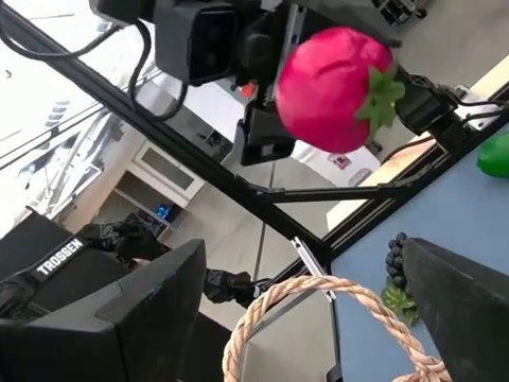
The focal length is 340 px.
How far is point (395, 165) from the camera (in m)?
0.792
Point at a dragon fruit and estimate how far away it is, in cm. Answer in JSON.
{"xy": [338, 89], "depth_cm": 16.9}
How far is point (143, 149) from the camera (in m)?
4.907
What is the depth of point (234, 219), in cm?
464.3
